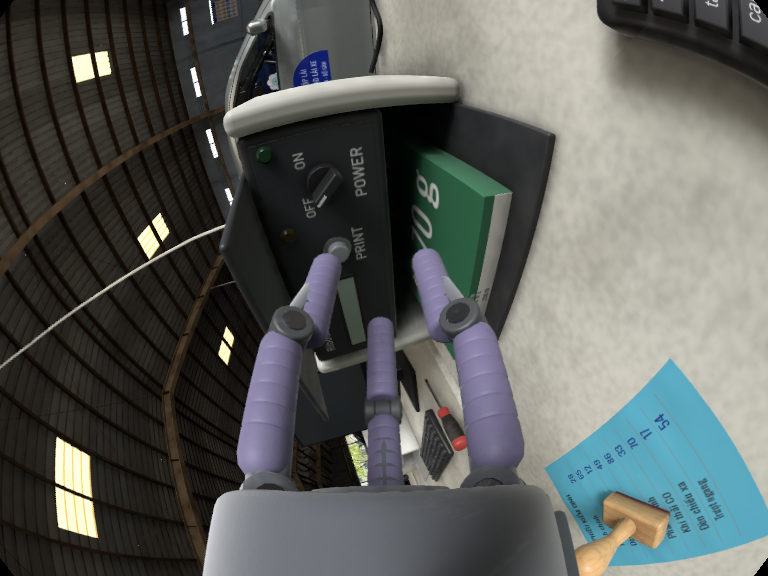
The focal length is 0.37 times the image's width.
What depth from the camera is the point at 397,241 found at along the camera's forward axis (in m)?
0.423

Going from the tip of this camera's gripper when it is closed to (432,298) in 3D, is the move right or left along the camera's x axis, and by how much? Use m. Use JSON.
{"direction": "right", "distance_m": 0.020}

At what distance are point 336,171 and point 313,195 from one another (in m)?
0.028

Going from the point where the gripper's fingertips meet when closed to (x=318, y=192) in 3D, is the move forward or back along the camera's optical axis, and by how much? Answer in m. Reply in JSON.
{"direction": "forward", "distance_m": 0.082}

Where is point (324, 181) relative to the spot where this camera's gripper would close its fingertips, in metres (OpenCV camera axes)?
(-0.045, -0.091, 0.081)

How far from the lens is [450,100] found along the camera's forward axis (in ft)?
0.686

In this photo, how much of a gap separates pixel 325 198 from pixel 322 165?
0.104ft

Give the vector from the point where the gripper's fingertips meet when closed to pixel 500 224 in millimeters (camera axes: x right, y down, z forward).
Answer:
(94, -56, 76)

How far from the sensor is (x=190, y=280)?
360.54 inches

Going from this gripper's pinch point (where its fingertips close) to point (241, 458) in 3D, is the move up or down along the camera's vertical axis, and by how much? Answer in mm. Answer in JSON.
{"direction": "down", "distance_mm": 33}

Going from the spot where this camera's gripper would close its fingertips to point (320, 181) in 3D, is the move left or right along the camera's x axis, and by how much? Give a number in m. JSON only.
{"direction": "left", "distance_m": 0.050}

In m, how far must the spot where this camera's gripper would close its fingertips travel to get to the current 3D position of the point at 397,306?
0.346

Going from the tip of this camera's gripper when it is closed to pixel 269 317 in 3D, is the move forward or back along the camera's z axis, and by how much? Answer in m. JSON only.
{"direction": "forward", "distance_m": 0.055}

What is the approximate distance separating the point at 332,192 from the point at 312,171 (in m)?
0.028

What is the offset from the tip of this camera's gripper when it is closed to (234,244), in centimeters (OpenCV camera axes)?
(-8.2, -3.0, 1.3)

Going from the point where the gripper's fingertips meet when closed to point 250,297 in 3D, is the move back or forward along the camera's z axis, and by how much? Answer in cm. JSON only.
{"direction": "forward", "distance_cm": 2.6}

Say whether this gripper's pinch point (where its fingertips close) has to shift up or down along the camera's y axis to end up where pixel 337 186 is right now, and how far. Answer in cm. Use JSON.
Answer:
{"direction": "up", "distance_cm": 8.5}

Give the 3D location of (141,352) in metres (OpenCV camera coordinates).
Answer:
(-7.077, 1.882, 5.963)

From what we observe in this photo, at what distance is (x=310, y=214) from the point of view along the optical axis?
0.245 meters

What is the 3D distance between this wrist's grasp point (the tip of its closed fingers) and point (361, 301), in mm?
212
